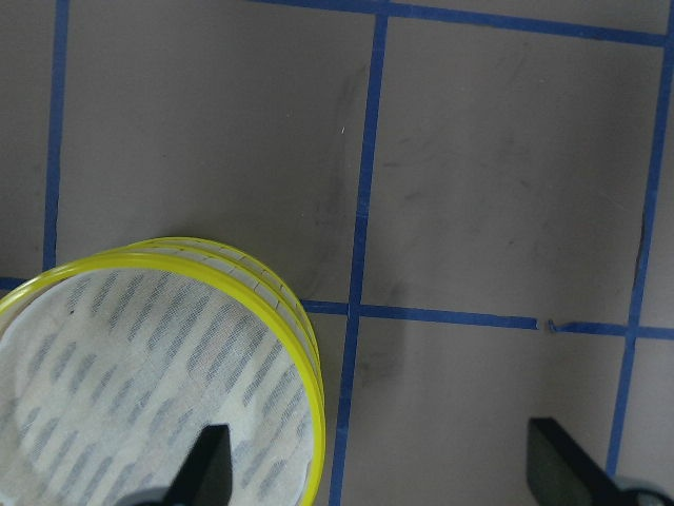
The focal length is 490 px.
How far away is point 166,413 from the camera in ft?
1.029

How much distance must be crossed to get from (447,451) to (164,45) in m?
0.403

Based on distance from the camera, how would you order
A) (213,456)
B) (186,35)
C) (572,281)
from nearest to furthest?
(213,456), (186,35), (572,281)

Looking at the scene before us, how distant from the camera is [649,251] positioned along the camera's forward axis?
409 millimetres

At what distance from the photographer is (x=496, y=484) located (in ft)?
1.382

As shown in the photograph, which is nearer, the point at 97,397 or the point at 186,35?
the point at 97,397

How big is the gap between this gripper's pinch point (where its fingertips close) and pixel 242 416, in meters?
0.180

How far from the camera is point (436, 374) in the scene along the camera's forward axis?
410mm

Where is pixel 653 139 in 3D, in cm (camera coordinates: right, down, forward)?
(25.7, -9.1, 40.1)

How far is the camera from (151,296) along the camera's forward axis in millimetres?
306

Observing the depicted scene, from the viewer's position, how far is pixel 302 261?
0.396 meters

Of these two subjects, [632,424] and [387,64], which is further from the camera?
[632,424]

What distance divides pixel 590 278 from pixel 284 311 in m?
0.264

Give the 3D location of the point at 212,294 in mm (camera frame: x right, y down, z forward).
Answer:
(-83, 28, 307)

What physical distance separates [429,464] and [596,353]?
17.2 centimetres

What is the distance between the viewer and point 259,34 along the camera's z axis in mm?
379

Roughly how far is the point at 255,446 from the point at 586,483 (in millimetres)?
246

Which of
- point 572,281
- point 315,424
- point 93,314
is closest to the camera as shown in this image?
point 315,424

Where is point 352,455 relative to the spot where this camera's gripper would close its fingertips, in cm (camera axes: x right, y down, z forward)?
(-0.3, 11.5, 25.3)

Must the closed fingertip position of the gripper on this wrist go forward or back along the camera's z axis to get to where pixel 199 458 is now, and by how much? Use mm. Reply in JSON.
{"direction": "back", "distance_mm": 36}

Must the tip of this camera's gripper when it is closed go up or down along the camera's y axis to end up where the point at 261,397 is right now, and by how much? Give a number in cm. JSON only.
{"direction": "down", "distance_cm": 3.6}

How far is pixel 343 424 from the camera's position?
41.0 cm

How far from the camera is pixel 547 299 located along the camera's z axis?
0.408 metres

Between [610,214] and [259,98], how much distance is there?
30.3 cm

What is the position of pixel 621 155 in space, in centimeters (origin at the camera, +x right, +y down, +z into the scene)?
(23.0, -7.8, 40.1)

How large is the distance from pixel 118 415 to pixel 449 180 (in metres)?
0.295

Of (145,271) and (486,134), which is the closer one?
(145,271)
